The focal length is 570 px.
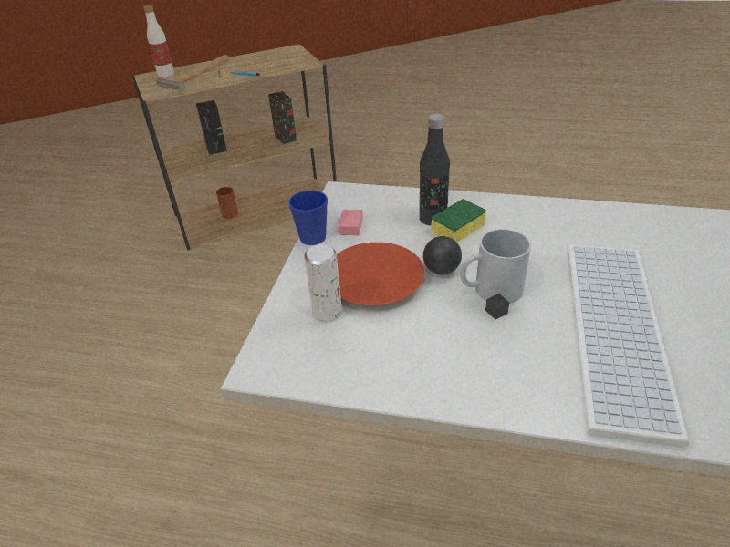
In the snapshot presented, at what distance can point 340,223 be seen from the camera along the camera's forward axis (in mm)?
1200

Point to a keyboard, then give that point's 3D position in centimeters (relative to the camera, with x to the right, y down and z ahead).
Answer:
[621,349], at (40.4, 12.0, 90.4)

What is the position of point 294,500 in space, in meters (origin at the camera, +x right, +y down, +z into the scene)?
(-0.178, 0.573, 1.443)

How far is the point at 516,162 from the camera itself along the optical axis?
2708 millimetres

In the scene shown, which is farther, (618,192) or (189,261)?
(618,192)

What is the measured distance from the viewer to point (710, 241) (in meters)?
1.133

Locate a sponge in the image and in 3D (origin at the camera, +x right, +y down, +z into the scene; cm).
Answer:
(458,220), at (19.0, -10.8, 116.3)

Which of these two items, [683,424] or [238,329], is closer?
[683,424]

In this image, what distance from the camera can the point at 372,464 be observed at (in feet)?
4.961

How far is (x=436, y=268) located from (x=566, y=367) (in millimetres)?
288

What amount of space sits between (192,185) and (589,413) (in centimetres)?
226.8

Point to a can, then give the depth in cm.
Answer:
[323,282], 94.8 cm

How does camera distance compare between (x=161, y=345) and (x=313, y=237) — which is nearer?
(x=313, y=237)

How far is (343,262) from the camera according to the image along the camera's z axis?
1.117m

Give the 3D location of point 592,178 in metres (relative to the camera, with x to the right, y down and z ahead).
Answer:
(1.018, -0.427, 2.567)

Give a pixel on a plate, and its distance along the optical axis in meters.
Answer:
[378, 273], 1.098 meters

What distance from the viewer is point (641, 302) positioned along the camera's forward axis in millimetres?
984

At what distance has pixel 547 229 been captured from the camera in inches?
46.84

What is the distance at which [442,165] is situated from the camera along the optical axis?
3.712ft

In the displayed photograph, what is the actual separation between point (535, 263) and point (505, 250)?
9.7cm

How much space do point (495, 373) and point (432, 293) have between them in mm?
211
